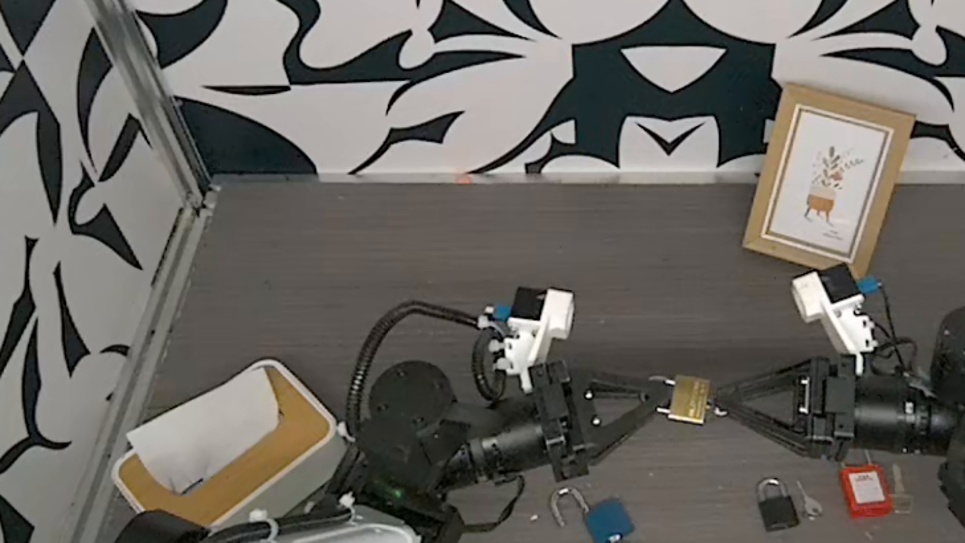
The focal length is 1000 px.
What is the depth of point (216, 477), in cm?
91.9
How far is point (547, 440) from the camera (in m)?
0.711
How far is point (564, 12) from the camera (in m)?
1.106
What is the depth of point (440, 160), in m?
1.263
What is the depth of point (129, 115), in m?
1.152
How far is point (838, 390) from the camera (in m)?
0.727
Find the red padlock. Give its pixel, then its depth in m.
(866, 490), 0.961 m
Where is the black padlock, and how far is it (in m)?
(777, 507), 0.963 m
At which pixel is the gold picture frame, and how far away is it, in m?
(829, 176), 1.118 m
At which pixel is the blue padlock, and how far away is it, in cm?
(605, 518), 96.1 cm
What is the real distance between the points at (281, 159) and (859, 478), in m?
0.800
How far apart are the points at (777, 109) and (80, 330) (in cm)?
77.2
